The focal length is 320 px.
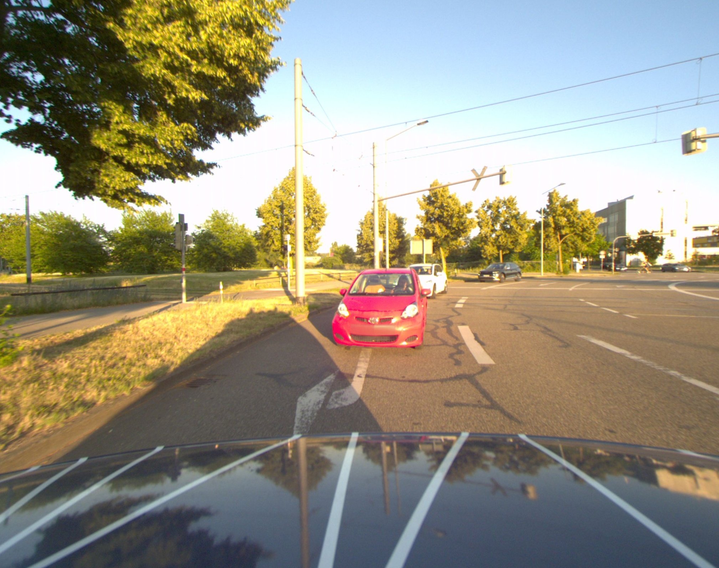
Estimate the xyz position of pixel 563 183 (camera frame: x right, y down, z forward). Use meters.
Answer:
(21.93, -10.82, 34.82)

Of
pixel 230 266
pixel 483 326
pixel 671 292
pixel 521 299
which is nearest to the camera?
pixel 483 326

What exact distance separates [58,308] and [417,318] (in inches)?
506

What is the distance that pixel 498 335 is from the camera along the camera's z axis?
7332 millimetres

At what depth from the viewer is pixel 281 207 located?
26.3 m

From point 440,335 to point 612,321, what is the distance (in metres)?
4.99

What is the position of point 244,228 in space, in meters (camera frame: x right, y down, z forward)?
(-17.26, -8.40, 48.45)

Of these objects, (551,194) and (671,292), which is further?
(551,194)

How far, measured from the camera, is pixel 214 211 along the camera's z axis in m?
48.9

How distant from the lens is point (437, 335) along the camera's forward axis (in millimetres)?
7494

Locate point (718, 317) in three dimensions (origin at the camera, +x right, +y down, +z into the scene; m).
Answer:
(9.48, 0.87, 8.73)

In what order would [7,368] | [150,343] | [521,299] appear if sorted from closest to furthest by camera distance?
1. [7,368]
2. [150,343]
3. [521,299]

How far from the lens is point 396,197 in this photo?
18.1 metres

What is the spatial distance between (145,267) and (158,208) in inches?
1826

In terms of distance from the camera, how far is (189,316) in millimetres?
10061

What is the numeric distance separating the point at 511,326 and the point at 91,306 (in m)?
14.7

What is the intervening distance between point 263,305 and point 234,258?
37611mm

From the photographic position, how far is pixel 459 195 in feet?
95.3

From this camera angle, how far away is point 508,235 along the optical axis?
34.2m

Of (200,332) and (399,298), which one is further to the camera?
(200,332)

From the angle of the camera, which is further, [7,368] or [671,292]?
[671,292]

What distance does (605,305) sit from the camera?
1156 cm

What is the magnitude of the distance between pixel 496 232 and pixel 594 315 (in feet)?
88.4
